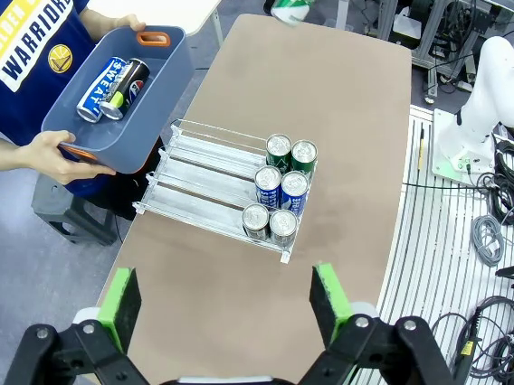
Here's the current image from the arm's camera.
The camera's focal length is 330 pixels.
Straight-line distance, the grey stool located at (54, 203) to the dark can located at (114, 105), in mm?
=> Around 1059 millimetres, point to point.
